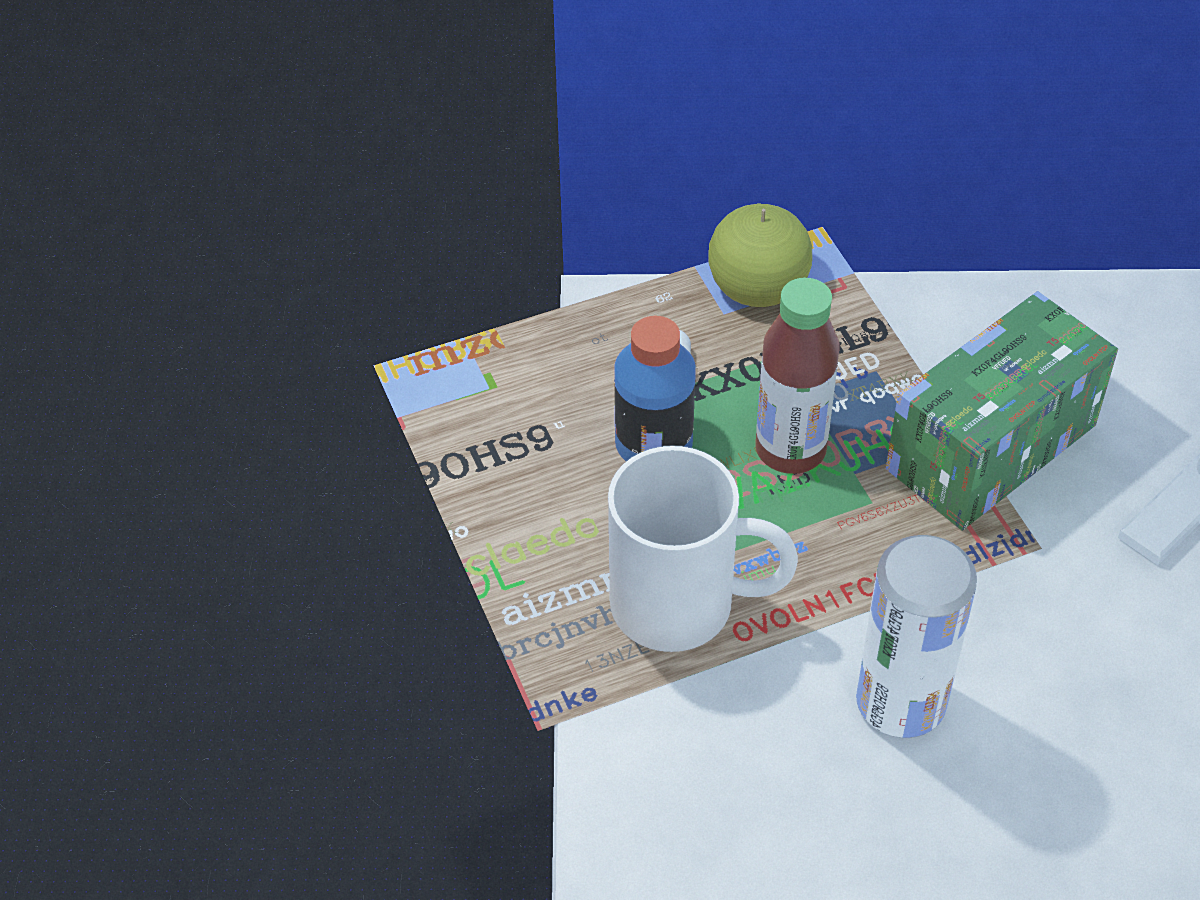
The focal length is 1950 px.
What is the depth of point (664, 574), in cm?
110.6
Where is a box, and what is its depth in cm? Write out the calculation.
Pixel: (999, 409)
Edge pixels: (903, 483), (1094, 332)
Size in the image = √((1094 − 903)² + (483 − 332)²) = 243 px
Actual size ≈ 15.1 cm
Depth = focal length × actual size / size in the image = 1950 × 15.1 / 243 = 121.2 cm
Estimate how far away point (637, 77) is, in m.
1.641
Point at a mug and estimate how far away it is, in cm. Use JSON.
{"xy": [681, 577], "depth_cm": 110.8}
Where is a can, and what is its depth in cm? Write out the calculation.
Pixel: (914, 635)
Edge pixels: (867, 627), (961, 646)
Size in the image = √((961 − 867)² + (646 − 627)²) = 96 px
Actual size ≈ 5.1 cm
Depth = focal length × actual size / size in the image = 1950 × 5.1 / 96 = 103.6 cm
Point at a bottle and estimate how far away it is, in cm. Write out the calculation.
Pixel: (653, 389)
Edge pixels: (614, 389), (694, 389)
Size in the image = 694 − 614 = 80 px
Actual size ≈ 4.9 cm
Depth = focal length × actual size / size in the image = 1950 × 4.9 / 80 = 119.4 cm
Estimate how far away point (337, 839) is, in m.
1.813
